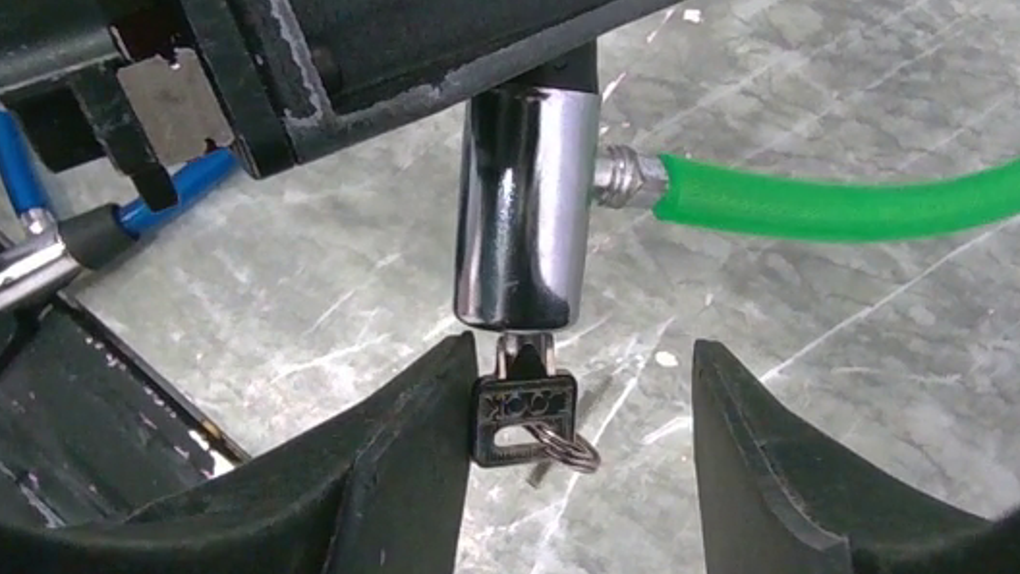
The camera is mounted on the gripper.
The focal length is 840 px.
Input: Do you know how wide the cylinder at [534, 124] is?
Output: Around 21 mm, I'd say.
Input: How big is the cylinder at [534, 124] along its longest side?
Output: I make the cylinder at [534, 124] about 38 mm.
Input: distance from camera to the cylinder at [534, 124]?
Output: That's 129 mm.
